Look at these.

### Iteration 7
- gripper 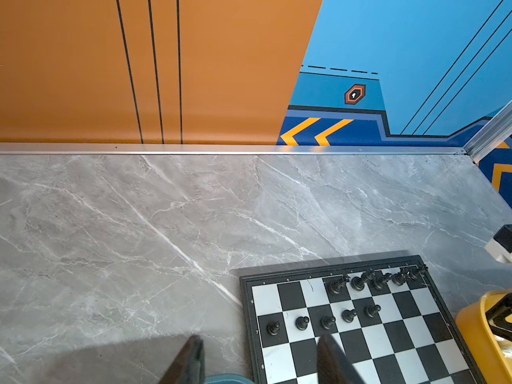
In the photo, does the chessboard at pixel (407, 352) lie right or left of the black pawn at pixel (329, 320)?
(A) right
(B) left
A
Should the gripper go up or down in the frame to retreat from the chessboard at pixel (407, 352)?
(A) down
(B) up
B

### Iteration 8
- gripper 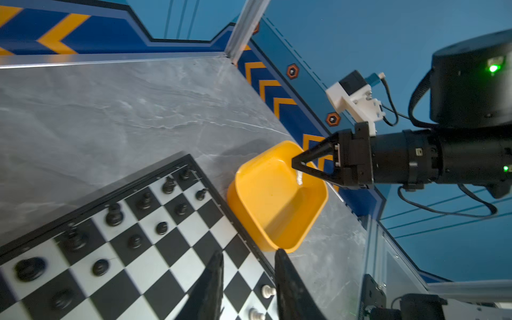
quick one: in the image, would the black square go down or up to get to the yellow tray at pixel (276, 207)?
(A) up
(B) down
A
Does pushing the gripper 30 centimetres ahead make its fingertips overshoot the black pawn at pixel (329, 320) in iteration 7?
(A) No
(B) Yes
B
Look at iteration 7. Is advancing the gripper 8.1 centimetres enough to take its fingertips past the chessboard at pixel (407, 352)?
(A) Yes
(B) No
B
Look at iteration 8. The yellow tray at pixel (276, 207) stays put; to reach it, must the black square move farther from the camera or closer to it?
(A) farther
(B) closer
A
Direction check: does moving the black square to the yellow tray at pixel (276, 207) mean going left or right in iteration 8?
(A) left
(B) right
B
